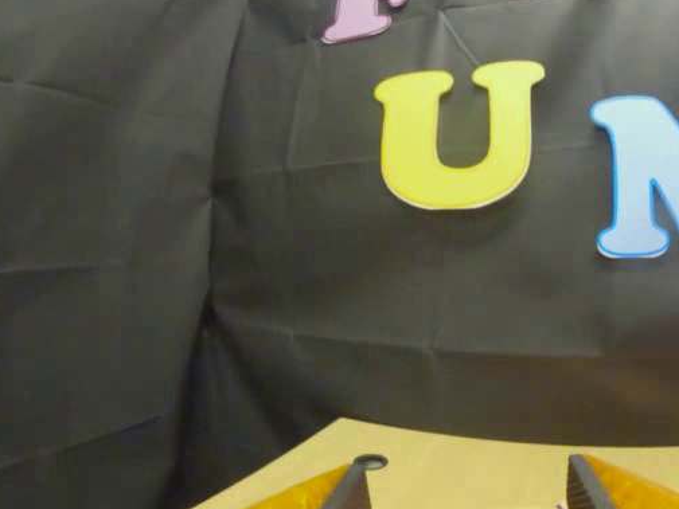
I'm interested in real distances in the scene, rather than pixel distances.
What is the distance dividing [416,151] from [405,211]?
0.14 metres

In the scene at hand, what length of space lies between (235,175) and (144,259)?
13.40 inches

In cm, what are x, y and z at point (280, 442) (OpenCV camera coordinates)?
(-18.1, 53.5, 101.1)

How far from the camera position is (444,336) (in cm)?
77.9

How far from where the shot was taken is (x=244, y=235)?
1.07m

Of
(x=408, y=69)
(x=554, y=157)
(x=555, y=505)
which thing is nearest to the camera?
(x=555, y=505)

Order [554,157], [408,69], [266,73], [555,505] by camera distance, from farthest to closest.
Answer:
[266,73], [408,69], [554,157], [555,505]

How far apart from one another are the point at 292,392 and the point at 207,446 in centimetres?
36.8

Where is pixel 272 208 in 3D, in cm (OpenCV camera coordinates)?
(-16.6, -12.3, 102.9)

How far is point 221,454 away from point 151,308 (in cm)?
51.1

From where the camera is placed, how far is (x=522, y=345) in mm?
694

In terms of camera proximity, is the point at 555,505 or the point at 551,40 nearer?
the point at 555,505

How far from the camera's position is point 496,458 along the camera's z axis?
0.63 metres

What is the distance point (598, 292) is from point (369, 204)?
1.612 feet

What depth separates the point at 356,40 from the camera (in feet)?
3.14

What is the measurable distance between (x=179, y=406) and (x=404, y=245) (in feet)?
2.44

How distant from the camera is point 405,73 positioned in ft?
2.87

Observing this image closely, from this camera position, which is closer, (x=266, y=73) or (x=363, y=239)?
(x=363, y=239)

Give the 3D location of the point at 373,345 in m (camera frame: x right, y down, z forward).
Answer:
(0.064, 0.212, 0.864)

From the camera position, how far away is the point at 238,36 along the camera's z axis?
1208mm

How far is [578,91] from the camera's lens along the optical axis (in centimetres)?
65.8

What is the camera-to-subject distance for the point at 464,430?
29.44 inches

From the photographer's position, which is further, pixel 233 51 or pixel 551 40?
pixel 233 51
